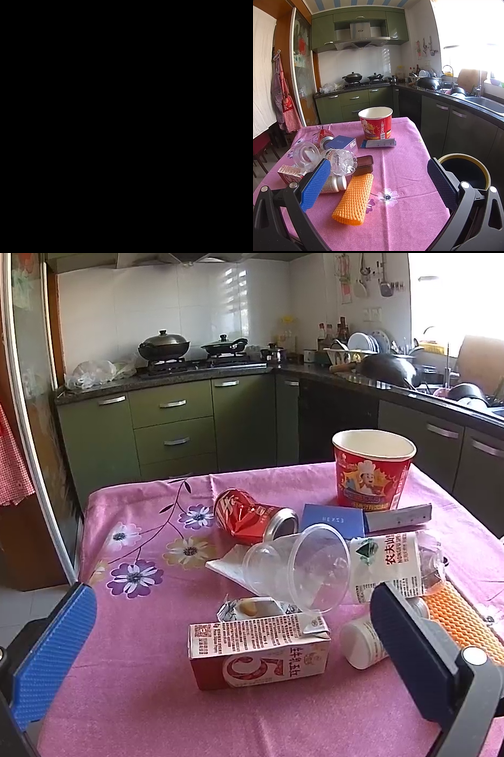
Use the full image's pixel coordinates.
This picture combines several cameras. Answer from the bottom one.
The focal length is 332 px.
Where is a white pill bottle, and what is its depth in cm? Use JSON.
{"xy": [362, 637], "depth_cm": 25.0}
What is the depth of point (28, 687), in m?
0.06
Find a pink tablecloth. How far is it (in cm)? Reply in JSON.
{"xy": [235, 723], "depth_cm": 22.1}
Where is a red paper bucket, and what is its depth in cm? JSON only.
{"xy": [372, 468], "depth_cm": 43.1}
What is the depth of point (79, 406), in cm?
158.2
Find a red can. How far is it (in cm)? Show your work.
Location: (254, 516)
Endpoints: (244, 544), (261, 503)
Apparent size = sqrt((261 - 244)^2 + (544 - 503)^2) = 44 px
Real size ≈ 5.7 cm
Distance from the camera = focal length * real size / apparent size = 332 * 5.7 / 44 = 43.0 cm
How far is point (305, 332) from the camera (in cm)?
218.8
